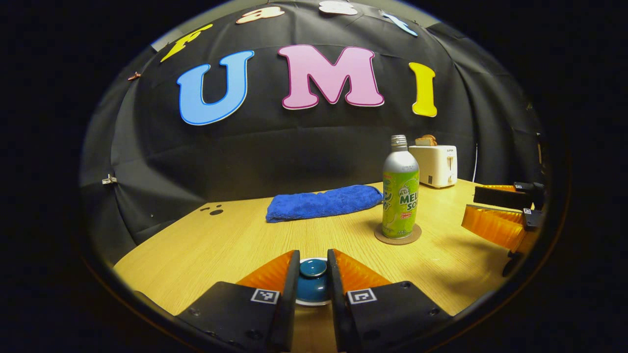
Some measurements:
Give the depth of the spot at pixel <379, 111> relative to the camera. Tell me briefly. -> That's 0.491 meters.
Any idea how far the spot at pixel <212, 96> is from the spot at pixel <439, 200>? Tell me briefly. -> Just about 0.839 meters.
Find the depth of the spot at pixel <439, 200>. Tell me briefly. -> Roughly 0.337 meters from the viewpoint.
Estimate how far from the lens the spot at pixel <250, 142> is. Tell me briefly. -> 0.494 meters, roughly.
